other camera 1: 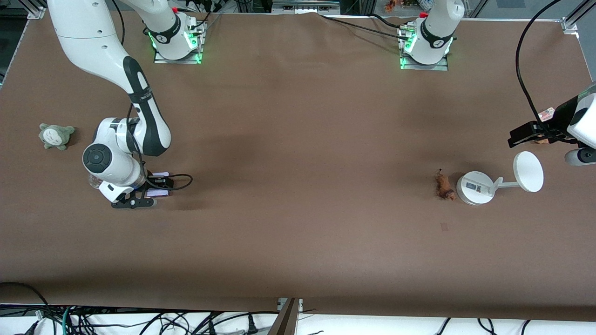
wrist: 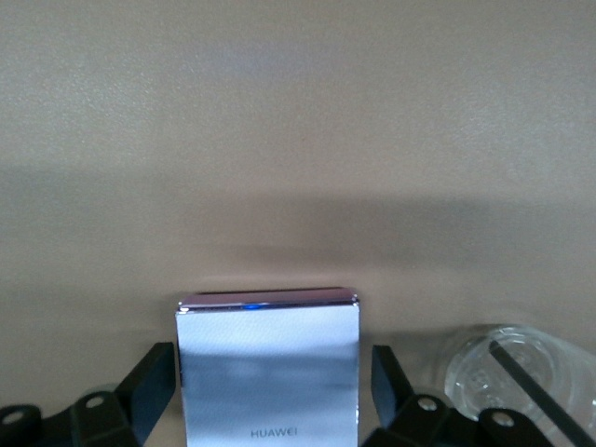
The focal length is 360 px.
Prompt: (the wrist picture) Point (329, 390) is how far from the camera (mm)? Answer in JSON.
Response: {"answer_mm": 155}

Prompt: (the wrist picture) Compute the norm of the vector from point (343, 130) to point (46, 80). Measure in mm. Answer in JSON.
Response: {"answer_mm": 118}

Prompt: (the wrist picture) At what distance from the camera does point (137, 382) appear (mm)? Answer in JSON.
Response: {"answer_mm": 120}

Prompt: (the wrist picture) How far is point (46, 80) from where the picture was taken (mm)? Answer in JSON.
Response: {"answer_mm": 138}

